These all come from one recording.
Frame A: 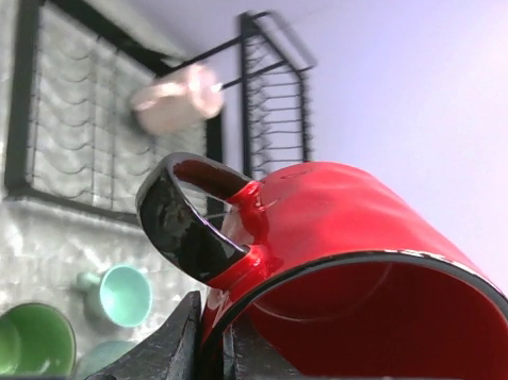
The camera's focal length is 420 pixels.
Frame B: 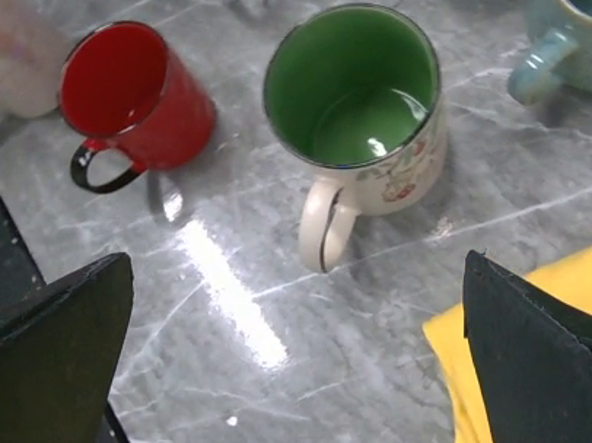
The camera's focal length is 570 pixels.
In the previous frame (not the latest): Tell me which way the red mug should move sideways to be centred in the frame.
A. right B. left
B. left
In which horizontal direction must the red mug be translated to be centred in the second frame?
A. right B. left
A. right
